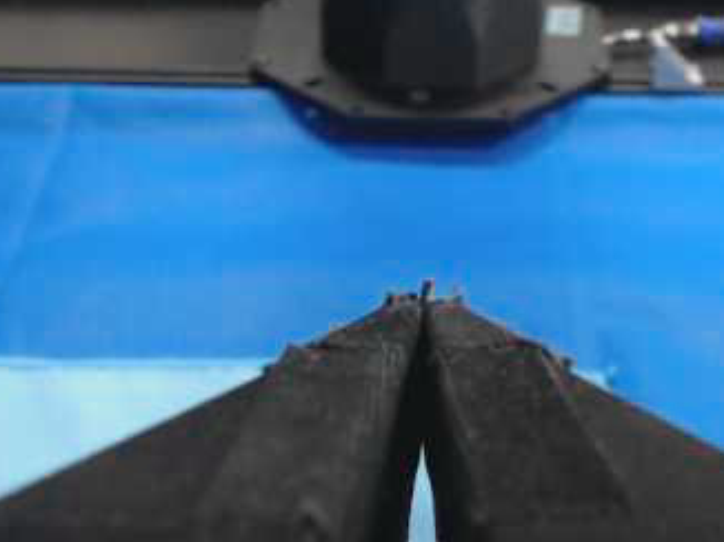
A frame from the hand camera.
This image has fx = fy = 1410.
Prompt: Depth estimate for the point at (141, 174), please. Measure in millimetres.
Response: 703

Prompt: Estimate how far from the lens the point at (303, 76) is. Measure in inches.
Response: 29.9

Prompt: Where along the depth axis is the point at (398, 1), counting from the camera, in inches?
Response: 27.9

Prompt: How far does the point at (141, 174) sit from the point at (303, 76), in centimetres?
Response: 11.1

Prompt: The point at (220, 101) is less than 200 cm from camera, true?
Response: yep

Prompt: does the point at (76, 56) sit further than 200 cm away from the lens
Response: nope

